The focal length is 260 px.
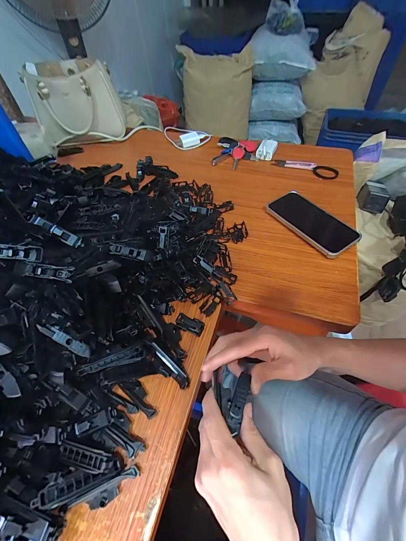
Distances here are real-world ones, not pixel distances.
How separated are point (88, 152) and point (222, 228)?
46.5 centimetres

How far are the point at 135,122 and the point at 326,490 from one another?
3.772 feet

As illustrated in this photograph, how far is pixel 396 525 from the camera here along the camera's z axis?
249 mm

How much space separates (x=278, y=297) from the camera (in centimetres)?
40.5

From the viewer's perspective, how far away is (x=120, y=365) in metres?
0.32

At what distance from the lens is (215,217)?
50.7 centimetres

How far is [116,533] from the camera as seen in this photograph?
0.843 feet

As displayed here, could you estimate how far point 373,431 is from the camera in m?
0.35

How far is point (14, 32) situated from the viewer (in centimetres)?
92.7

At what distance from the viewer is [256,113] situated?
5.678 feet

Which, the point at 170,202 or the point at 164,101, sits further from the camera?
the point at 164,101

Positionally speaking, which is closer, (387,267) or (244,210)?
(244,210)

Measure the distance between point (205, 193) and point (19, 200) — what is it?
1.108 ft

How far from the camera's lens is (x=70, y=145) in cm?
72.4

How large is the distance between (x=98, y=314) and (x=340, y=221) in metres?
0.45

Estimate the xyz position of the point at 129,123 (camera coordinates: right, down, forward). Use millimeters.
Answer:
(-283, -563, 979)

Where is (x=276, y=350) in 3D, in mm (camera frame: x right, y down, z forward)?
(80, 87, 278)

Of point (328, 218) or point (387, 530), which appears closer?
point (387, 530)

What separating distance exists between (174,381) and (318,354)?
182 mm

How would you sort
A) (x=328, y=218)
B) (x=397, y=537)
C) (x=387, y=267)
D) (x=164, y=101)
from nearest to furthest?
(x=397, y=537), (x=328, y=218), (x=387, y=267), (x=164, y=101)

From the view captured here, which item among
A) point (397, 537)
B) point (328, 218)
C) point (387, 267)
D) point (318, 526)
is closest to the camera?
point (397, 537)

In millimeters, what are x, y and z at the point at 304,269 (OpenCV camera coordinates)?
(170, -1, 430)

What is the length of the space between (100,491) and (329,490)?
0.959 feet
